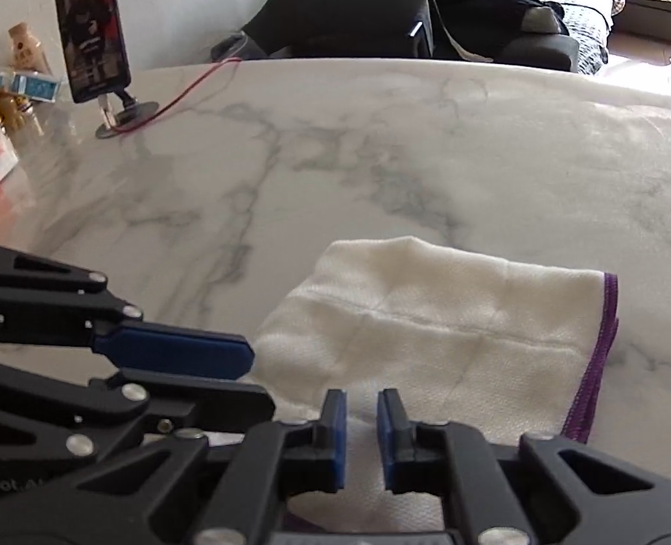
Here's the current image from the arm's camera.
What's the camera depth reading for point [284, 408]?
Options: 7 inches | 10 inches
7 inches

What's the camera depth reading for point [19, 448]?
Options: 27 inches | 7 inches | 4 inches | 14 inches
4 inches

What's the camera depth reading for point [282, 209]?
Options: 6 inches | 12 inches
12 inches

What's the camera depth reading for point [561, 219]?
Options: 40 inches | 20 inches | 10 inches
10 inches

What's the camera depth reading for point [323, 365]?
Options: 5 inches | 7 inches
7 inches

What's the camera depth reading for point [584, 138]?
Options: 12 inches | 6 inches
12 inches

